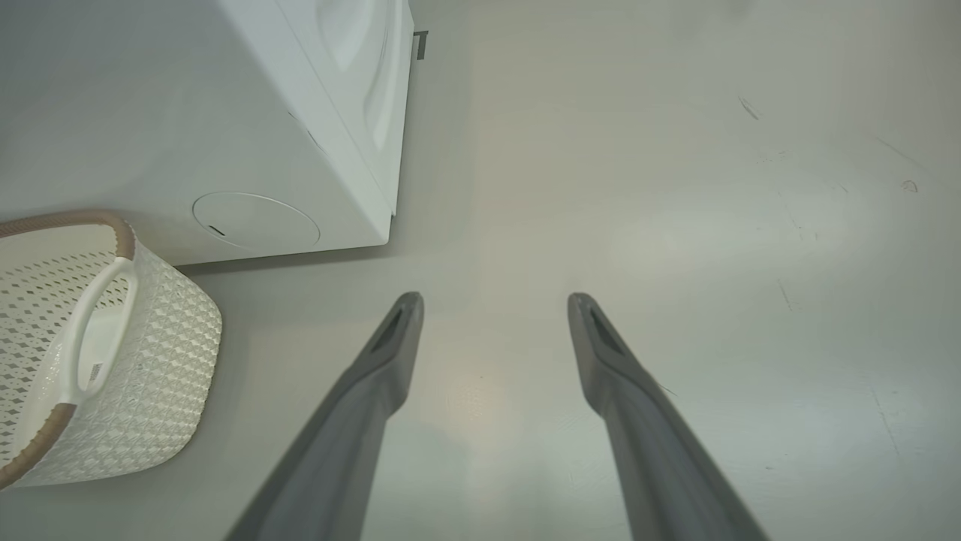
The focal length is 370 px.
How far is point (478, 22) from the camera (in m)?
0.650
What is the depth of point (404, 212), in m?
0.473
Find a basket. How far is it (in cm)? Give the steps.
Position in the image: (157, 346)
Endpoints: (111, 213), (111, 476)
Span in pixels = 476 − 213 = 263 px
Real span ≈ 22.5 cm
Depth = focal length × real span ÷ span in pixels = 370 × 22.5 ÷ 263 = 31.7 cm
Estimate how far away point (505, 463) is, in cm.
32.4
